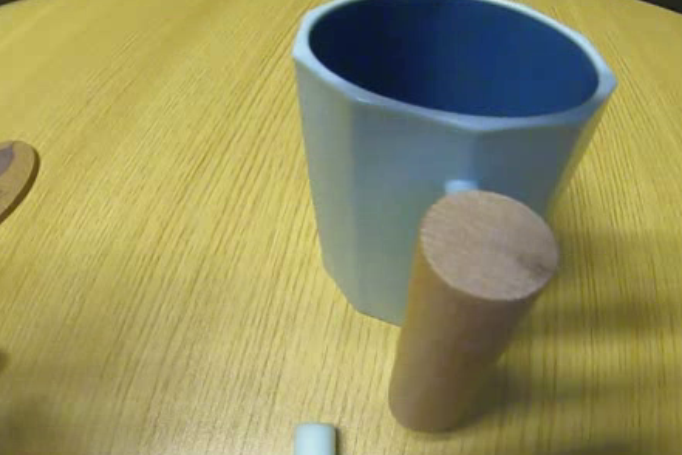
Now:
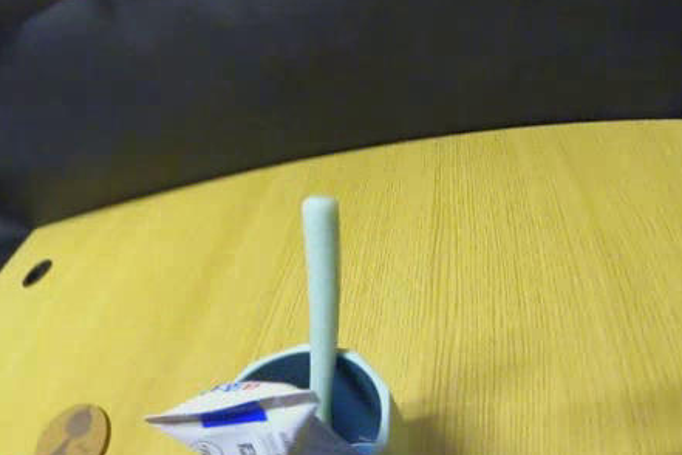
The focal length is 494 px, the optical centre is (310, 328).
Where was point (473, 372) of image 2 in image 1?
hidden
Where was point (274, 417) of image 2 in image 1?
moved
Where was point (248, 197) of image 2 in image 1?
out of view
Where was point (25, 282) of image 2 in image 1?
out of view
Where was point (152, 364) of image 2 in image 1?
[107, 104]
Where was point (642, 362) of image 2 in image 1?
out of view
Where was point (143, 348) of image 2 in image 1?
[96, 91]
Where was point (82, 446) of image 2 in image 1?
out of view
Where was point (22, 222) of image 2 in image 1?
out of view
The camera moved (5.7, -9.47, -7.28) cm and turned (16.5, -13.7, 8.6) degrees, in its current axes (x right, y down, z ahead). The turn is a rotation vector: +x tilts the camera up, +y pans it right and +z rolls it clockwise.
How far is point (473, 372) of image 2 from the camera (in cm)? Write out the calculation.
Match in image 1: hidden, so can't triangulate
Depth by eye ~ 28.4 cm
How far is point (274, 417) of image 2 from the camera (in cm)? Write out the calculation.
Match in image 1: it moved, so can't triangulate
Depth by eye ~ 13.0 cm
